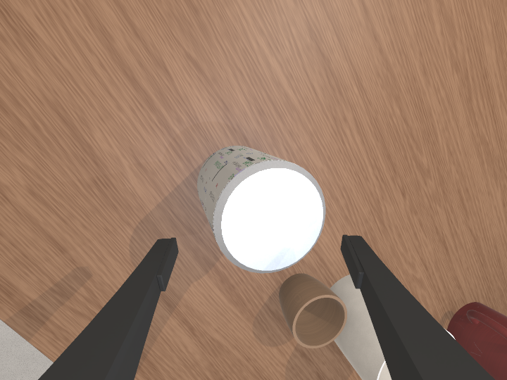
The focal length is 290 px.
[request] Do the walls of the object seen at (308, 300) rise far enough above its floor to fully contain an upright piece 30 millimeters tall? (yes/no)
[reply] Yes.
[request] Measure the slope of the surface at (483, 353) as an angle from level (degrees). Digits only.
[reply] 88
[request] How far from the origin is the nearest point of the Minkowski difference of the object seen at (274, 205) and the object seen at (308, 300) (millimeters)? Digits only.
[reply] 81
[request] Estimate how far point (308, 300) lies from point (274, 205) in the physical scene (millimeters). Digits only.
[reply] 140
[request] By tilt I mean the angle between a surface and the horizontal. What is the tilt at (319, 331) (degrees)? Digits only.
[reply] 87
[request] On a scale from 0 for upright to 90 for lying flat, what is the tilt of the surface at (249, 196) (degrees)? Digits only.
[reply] 90
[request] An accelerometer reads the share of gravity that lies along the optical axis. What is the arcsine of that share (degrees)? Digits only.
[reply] 69
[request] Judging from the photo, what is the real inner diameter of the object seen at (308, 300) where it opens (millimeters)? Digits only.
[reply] 53
